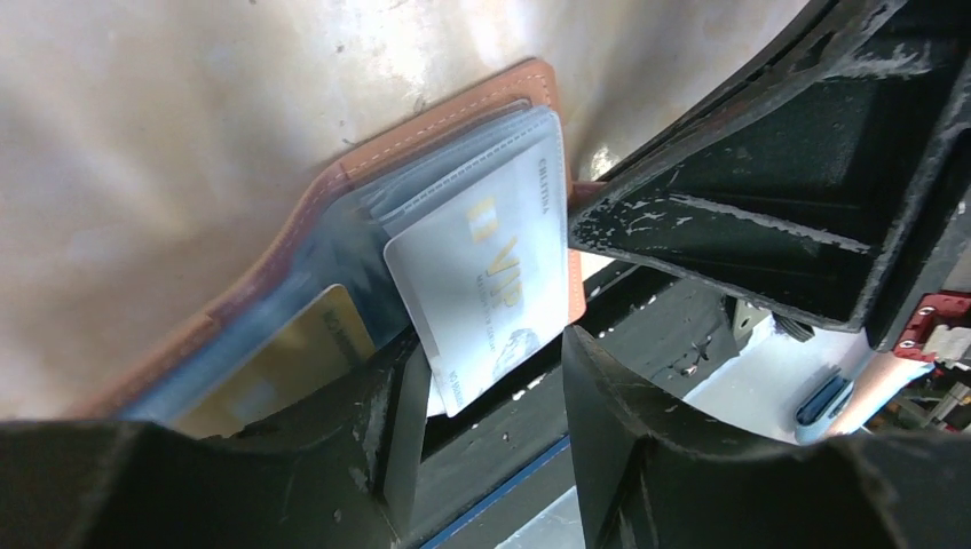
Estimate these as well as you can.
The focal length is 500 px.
Input: Should I advise someone starting from the pale credit card at <476, 260> to search to the left in the image for the yellow credit card at <322, 345>?
Output: yes
Input: Which direction, right or left from the camera's perspective, does the yellow credit card at <322, 345> travel if someone pushes it directly away from the pale credit card at <476, 260>?
Output: left
Input: A graduated filter darkens the photo progressively toward its bottom edge. Which of the yellow credit card at <322, 345> or the pale credit card at <476, 260> gets darkened more?
Output: the yellow credit card
